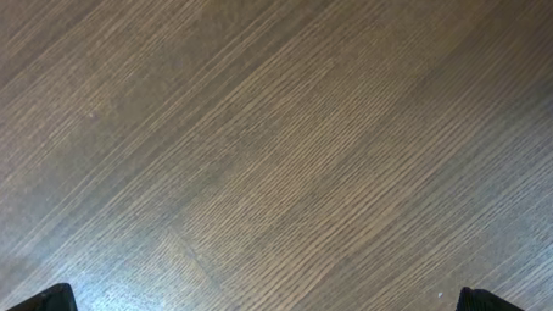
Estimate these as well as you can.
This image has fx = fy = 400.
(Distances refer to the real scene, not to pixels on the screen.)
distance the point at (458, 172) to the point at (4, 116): 344 millimetres
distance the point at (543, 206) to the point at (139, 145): 284 millimetres
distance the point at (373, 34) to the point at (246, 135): 114 millimetres
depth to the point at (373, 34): 278 millimetres
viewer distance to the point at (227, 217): 284 millimetres
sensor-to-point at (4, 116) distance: 311 millimetres
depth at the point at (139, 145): 295 millimetres
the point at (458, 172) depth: 266 millimetres
